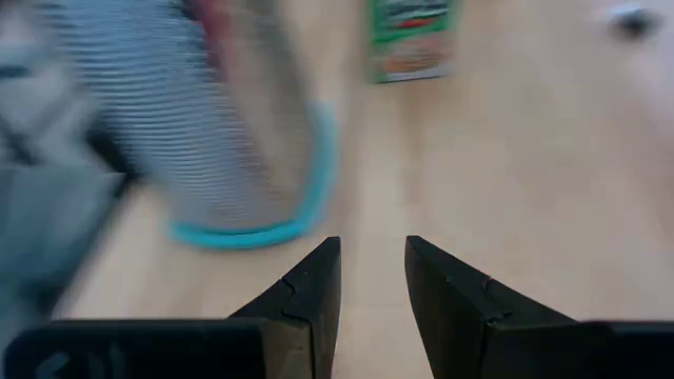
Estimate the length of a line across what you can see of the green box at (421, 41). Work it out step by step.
Real size ≈ 7.1 cm
Edge pixels: (371, 41), (450, 41)
Size in the image = 450 - 371 = 79 px
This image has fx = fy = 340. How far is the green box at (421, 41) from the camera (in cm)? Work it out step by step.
Distance = focal length * real size / size in the image = 340 * 7.1 / 79 = 30.6 cm
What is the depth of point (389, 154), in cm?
27.4
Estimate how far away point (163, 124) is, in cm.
16.7
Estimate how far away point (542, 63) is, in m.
0.33
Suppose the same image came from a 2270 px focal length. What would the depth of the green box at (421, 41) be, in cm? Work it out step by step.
Distance = focal length * real size / size in the image = 2270 * 7.1 / 79 = 204.0 cm
